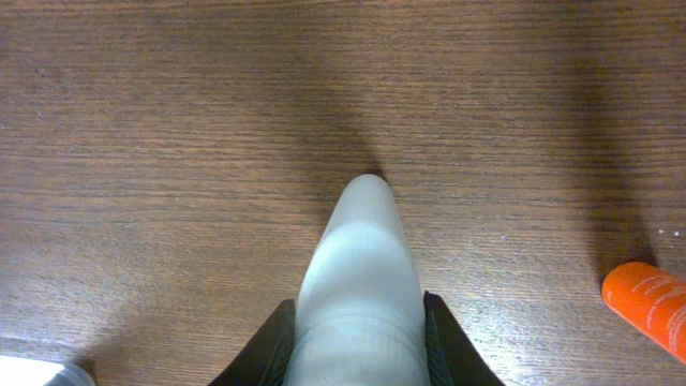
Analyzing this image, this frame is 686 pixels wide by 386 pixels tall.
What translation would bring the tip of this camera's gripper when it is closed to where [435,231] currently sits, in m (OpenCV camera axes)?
(0.047, -0.016, 0.076)

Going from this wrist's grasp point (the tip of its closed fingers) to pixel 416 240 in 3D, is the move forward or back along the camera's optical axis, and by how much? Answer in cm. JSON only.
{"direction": "forward", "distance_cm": 7.8}

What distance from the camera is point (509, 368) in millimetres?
180

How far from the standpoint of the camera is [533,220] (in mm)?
166

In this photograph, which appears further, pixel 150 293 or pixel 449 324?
pixel 150 293

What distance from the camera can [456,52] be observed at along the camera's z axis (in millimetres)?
156

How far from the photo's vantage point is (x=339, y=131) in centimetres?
16.7

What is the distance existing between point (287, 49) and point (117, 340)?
0.620 ft

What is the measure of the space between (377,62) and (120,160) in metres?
0.140

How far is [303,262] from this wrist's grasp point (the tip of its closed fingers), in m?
0.088

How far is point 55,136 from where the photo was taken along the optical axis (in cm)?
18.2

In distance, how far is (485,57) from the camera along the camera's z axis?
155 millimetres

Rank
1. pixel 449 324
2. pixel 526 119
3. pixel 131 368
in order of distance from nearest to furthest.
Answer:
pixel 449 324 < pixel 526 119 < pixel 131 368

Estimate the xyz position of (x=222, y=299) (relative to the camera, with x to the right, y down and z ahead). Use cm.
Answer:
(-6.4, 5.9, 18.9)

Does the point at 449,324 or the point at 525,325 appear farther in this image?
the point at 525,325

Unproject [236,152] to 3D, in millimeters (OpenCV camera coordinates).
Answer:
(-52, -19, 173)

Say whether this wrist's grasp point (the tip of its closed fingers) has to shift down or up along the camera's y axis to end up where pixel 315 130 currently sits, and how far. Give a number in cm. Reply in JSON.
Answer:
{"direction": "up", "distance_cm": 6.4}

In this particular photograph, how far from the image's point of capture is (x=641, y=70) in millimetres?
150

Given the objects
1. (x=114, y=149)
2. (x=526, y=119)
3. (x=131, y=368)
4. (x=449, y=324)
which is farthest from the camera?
(x=131, y=368)

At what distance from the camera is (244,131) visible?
0.562ft

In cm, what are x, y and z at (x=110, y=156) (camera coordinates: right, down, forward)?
(-12.0, -1.9, 18.0)

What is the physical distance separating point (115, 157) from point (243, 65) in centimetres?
8.4

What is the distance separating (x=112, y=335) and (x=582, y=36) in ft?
0.937

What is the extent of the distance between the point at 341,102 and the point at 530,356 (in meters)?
0.161

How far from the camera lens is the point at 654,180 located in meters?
0.157

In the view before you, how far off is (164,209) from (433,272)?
0.143 metres
